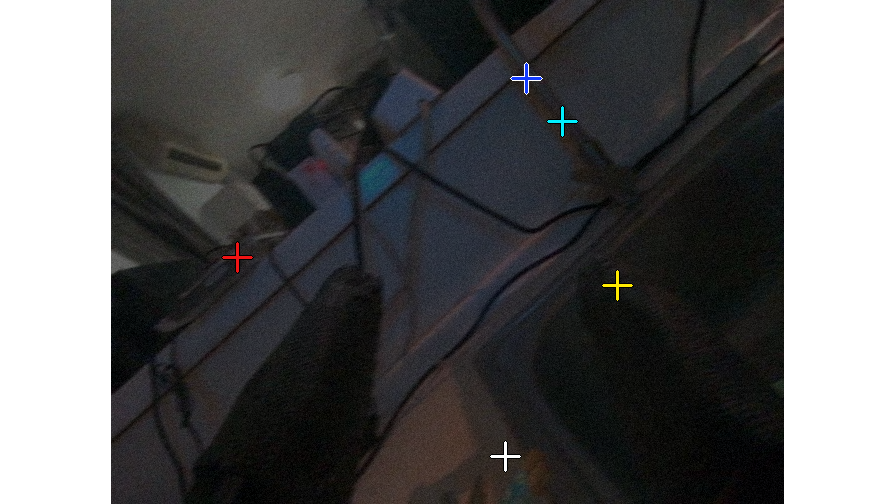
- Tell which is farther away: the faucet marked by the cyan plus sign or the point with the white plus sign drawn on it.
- the faucet marked by the cyan plus sign
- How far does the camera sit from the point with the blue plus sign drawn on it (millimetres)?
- approx. 468 millimetres
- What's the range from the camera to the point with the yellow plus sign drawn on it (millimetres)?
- approx. 87 millimetres
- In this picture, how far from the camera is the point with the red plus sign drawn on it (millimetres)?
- approx. 444 millimetres
